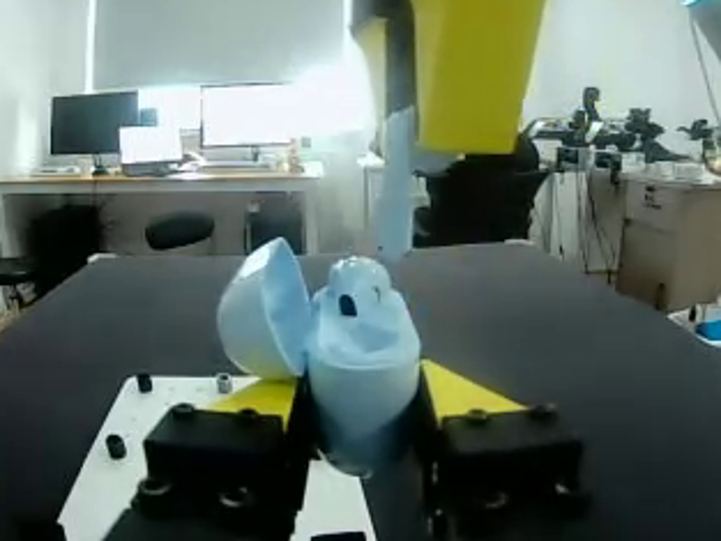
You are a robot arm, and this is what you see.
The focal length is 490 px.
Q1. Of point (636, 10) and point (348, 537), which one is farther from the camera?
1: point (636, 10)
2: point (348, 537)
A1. 1

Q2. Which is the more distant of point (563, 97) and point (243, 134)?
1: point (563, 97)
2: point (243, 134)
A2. 1

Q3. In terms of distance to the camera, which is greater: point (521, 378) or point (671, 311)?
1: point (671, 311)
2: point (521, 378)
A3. 1

